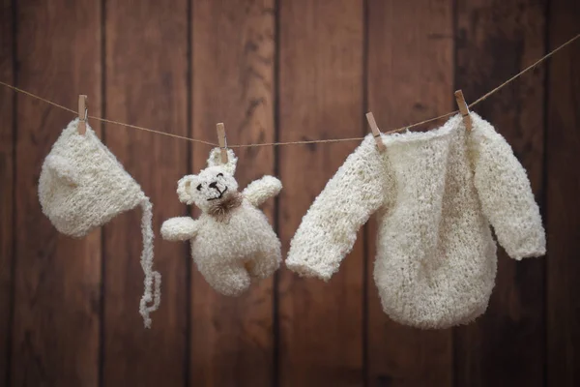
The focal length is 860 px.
Grasp planning: width of the knitted teddy bear seen at column 227, row 225?
Best guess: 6.9 in.
Judging by the image, how wide do you think the sweater sleeve seen at column 505, row 193 is?
Probably around 2.7 in.
What's your best estimate of how long the cream knit hat seen at column 95, row 196 is?
Maybe 11.1 in.
Grasp planning: width of the cream knit hat seen at column 95, row 196?
Maybe 5.2 in.
How long is the sweater sleeve seen at column 505, row 193, as best you can tell?
Around 8.2 in, longest side.
